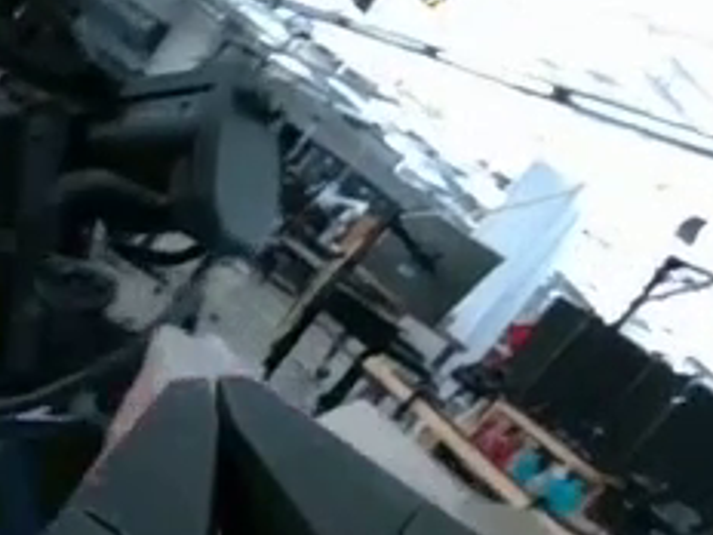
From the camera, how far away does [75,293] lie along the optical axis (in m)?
0.41

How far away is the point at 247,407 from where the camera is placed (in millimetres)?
96

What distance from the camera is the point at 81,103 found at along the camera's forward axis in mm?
412

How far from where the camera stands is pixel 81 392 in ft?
1.34

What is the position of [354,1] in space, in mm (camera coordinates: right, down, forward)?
(-28, -1288, 4974)

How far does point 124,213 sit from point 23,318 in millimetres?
61

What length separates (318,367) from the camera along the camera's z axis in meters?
3.80

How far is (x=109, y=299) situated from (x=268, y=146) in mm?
93

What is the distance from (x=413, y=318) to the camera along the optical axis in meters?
3.71

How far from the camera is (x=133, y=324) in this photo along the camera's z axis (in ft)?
1.34

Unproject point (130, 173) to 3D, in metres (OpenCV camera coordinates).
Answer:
(-0.091, -0.038, 0.397)

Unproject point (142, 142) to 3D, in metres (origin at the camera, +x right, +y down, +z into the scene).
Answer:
(-0.085, -0.050, 0.393)

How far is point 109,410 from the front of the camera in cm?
43.3

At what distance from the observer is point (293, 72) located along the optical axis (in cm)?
496.7
